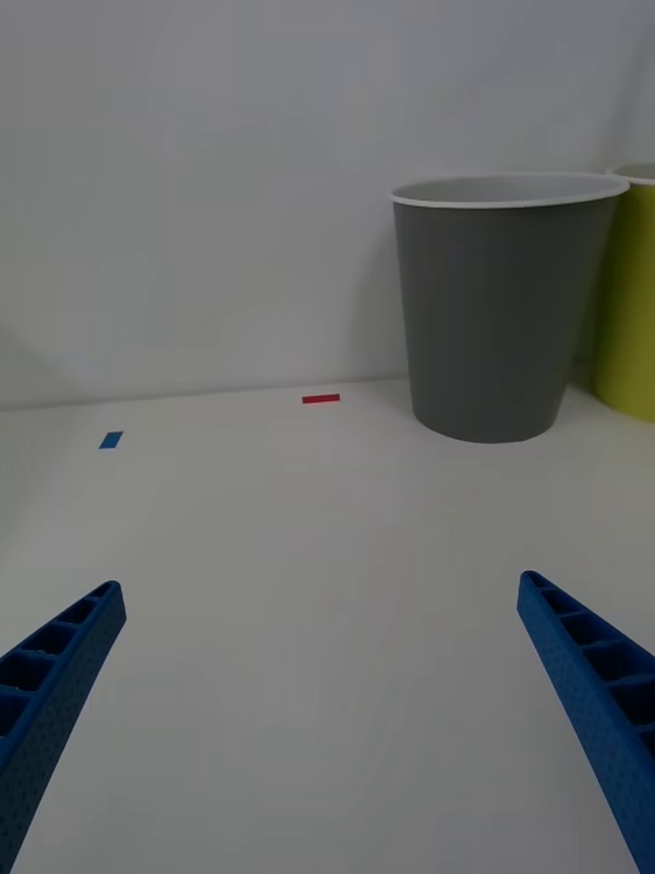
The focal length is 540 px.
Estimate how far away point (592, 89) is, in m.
0.54
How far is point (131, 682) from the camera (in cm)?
32.2
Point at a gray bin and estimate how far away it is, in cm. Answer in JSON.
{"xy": [500, 314], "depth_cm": 44.8}
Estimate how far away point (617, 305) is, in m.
0.53
